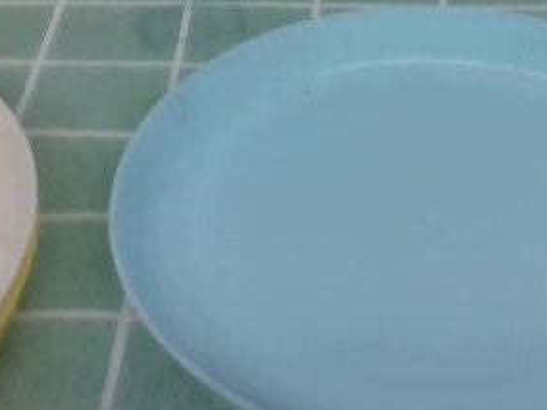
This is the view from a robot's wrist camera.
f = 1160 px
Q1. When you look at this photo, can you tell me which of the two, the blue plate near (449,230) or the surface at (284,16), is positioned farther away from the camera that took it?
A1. The surface at (284,16).

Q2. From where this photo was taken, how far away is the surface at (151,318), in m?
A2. About 0.300 m.

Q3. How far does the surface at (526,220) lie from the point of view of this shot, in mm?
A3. About 343 mm.

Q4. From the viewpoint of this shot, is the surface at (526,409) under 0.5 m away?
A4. Yes.

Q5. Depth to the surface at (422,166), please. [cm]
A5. About 36.1 cm.

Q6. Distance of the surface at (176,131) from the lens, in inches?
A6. About 14.3 in.

